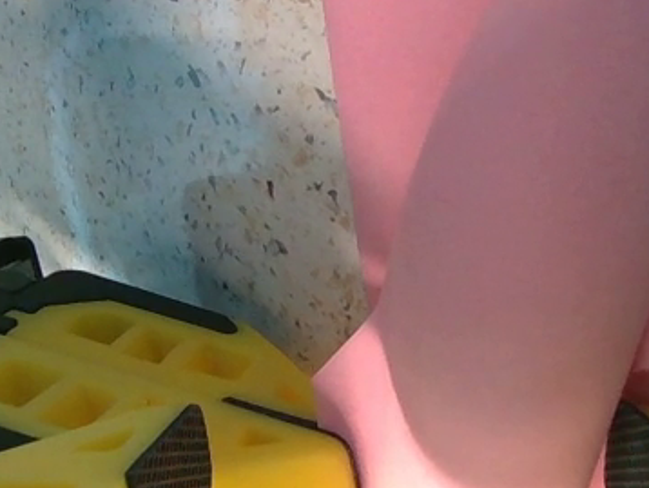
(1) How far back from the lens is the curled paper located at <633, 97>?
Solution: 66 millimetres
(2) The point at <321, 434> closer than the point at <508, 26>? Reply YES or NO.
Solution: NO
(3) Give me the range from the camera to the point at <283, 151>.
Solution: 130 millimetres
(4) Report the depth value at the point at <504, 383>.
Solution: 88 millimetres
